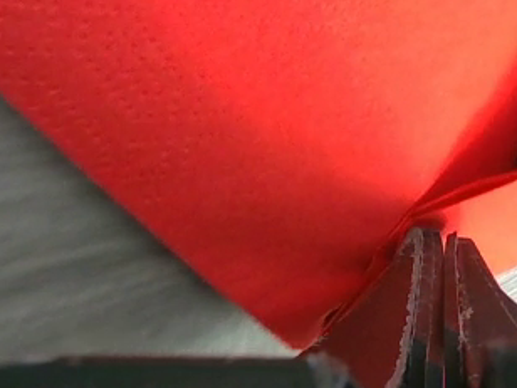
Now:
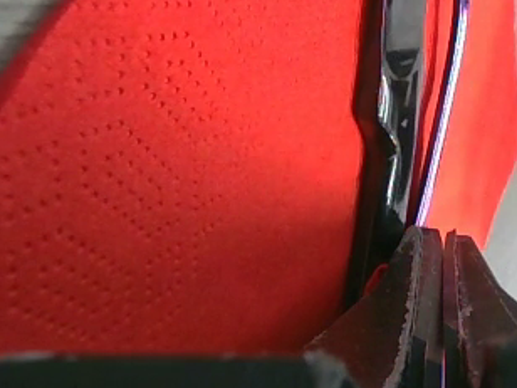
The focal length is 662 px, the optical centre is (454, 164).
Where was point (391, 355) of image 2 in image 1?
on the gripper
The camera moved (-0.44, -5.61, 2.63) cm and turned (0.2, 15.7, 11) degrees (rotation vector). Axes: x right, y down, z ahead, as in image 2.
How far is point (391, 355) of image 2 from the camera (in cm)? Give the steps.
Match in image 1: it moves with the camera, so can't triangulate
Depth ≈ 7.8 cm
